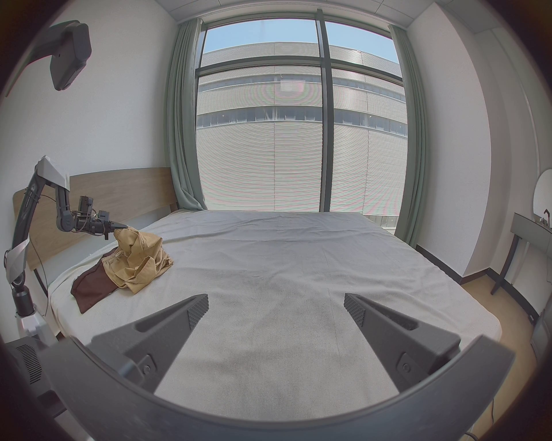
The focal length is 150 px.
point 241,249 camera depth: 28.6 inches
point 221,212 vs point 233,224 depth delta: 13.7 inches
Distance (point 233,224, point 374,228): 41.7 inches
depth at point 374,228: 39.0 inches
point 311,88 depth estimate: 48.0 inches
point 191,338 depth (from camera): 11.0 inches
